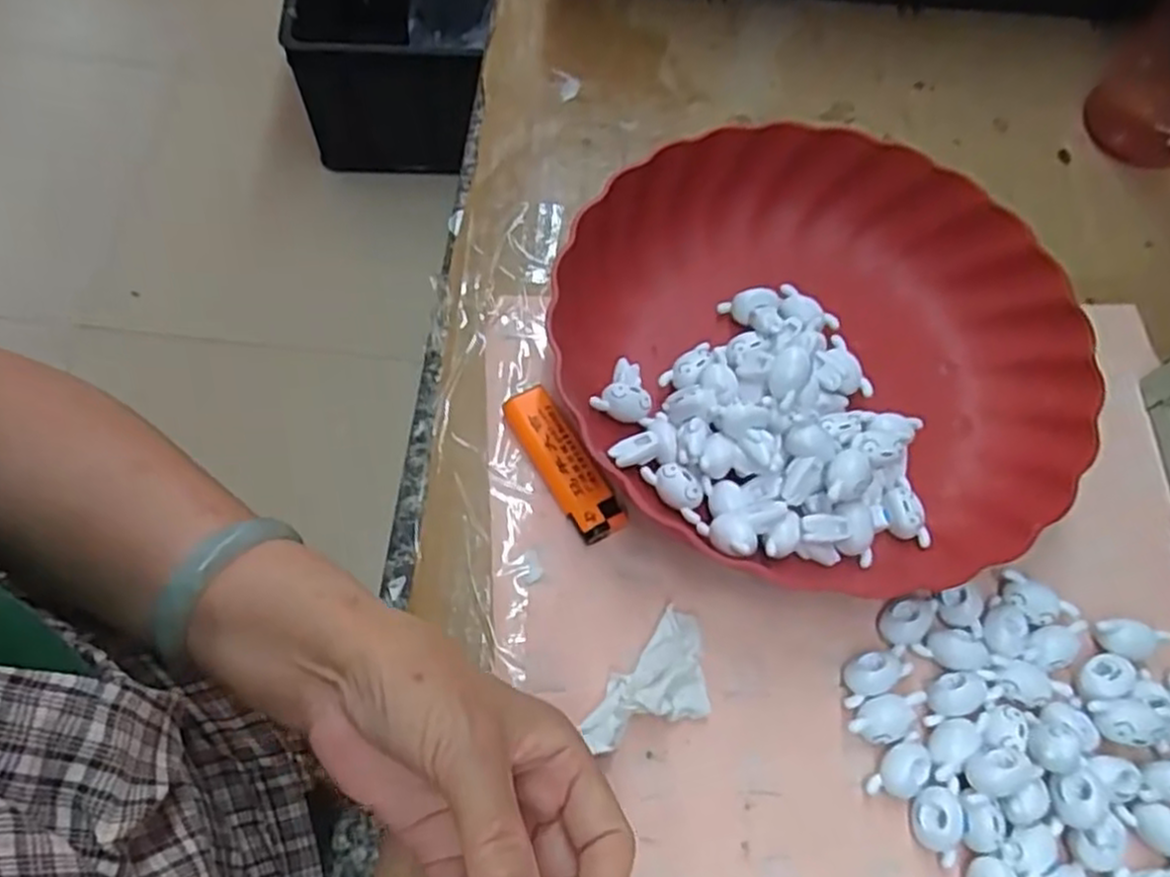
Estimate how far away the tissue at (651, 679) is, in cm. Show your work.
Edge pixels: (696, 619), (592, 752)
Physical size ≈ 7.0 cm
Apparent size = √((696 − 592)² + (752 − 619)²) = 169 px
Focal length ≈ 750 px
Distance from the camera = focal length × physical size / apparent size = 750 × 7.0 / 169 = 31.1 cm
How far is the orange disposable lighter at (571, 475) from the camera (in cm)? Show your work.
Edge pixels: (516, 393), (610, 534)
Physical size ≈ 7.9 cm
Apparent size = √((610 − 516)² + (534 − 393)²) = 169 px
Distance from the camera = focal length × physical size / apparent size = 750 × 7.9 / 169 = 35.1 cm
